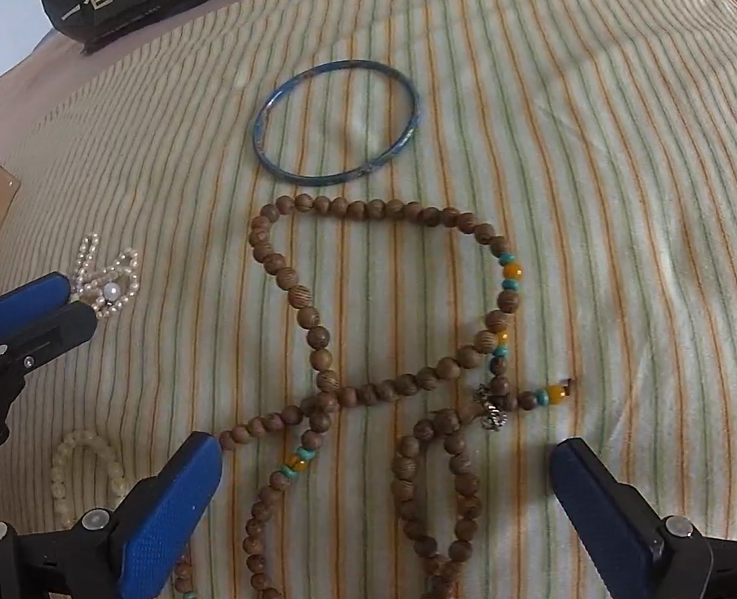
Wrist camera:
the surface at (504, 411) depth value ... 10.8 cm.
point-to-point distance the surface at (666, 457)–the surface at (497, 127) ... 12.9 cm.
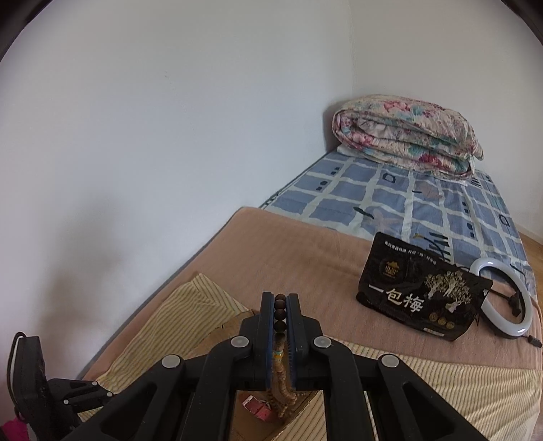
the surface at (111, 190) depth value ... 32.6 cm.
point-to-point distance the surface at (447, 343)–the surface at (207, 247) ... 59.2 cm.
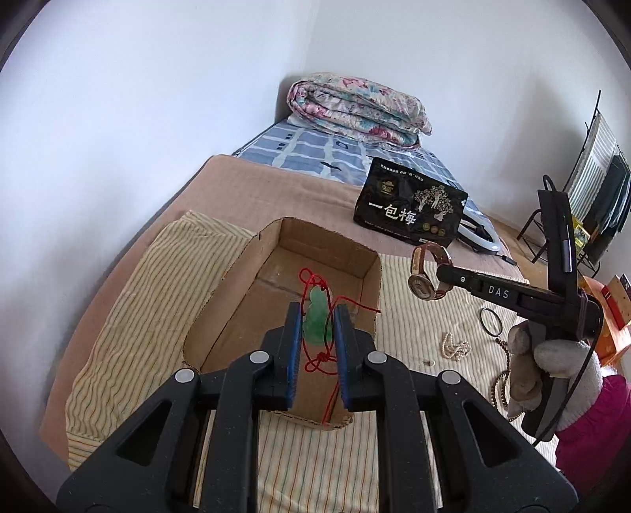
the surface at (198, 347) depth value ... 21.7 cm.
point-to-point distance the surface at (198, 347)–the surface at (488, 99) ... 203.1 cm.
